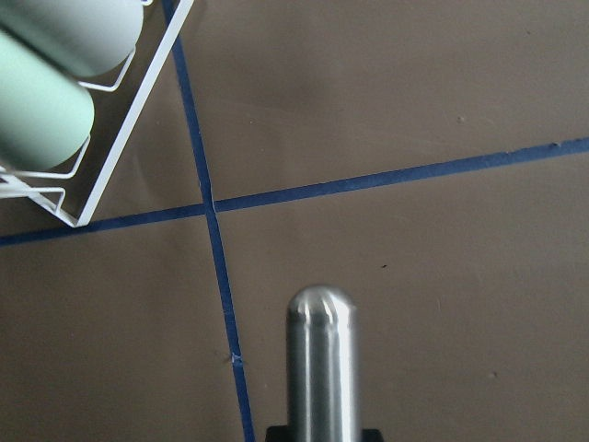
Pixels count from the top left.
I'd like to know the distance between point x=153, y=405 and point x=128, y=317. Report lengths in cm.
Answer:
8.6
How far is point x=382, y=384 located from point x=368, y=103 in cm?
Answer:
22.4
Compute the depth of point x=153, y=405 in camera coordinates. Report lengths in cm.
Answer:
39.9
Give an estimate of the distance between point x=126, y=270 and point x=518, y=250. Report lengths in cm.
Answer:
32.7
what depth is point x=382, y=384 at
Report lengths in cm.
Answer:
34.9
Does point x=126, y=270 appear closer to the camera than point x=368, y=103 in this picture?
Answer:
no
